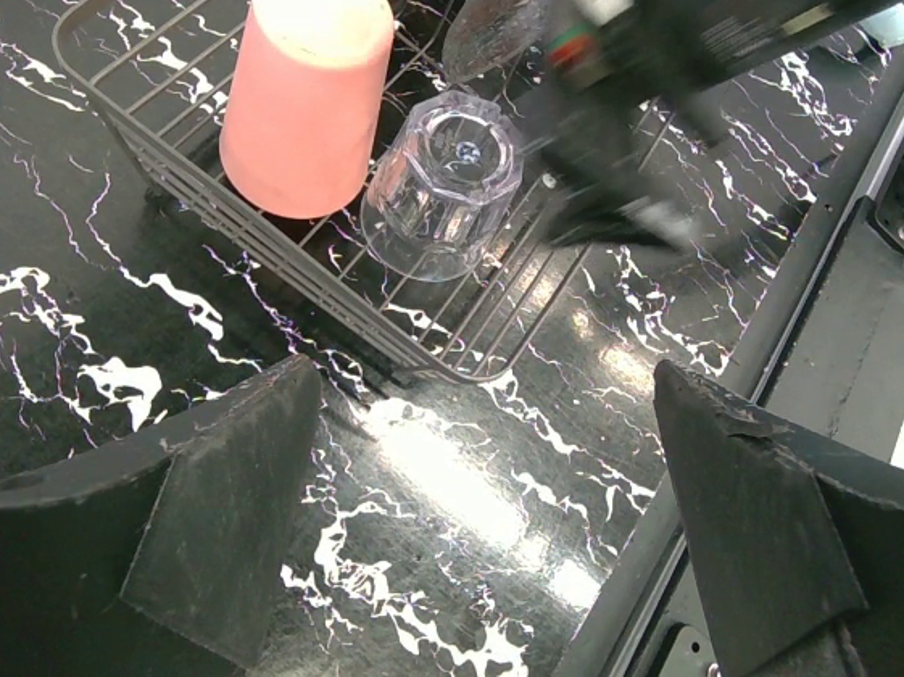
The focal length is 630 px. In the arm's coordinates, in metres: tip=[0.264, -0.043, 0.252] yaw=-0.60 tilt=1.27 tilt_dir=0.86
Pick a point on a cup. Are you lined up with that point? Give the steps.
Cup: pixel (305, 83)
Where the gripper would land if it went straight down: (353, 477)
Error right in the image ≈ -0.055 m
Error up in the image ≈ 0.155 m
Image right, in the arm's axes = (cos(yaw), sin(yaw)) = (cos(-0.60), sin(-0.60)) = (0.825, -0.565)
Image up, in the arm's axes = (-sin(yaw), cos(yaw)) = (0.565, 0.825)
Move = error right * image right + error up * image up = -0.055 * (0.825, -0.565) + 0.155 * (0.565, 0.825) = (0.042, 0.159) m
Goal = tip + move = (0.264, -0.043) + (0.042, 0.159) = (0.306, 0.116) m
Length of the move = sqrt(0.042^2 + 0.159^2) = 0.164 m
Lined up (within 0.02 m)? 0.164 >= 0.02, so no
